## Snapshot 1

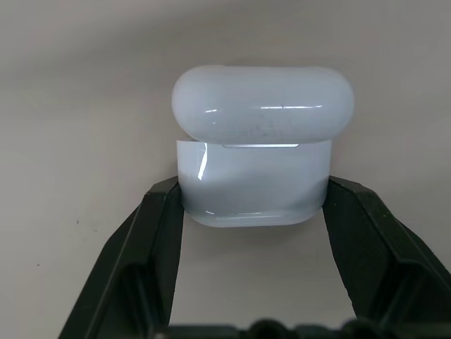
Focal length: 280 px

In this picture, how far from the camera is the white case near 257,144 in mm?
~78 millimetres
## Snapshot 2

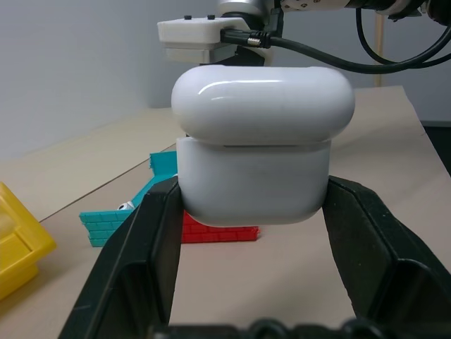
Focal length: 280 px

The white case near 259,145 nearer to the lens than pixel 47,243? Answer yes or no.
Yes
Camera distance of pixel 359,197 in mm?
~75 millimetres
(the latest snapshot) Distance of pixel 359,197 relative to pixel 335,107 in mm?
~25 millimetres
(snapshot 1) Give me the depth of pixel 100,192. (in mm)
~95 millimetres
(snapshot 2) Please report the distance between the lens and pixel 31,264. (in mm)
~186 millimetres
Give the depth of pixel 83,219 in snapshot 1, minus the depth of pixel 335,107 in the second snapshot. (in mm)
27 millimetres
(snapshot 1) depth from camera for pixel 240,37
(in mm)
~89 millimetres
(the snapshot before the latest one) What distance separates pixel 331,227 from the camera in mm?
~87 millimetres
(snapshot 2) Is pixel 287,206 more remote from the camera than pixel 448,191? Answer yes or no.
No
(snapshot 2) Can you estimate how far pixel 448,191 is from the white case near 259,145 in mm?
~223 millimetres
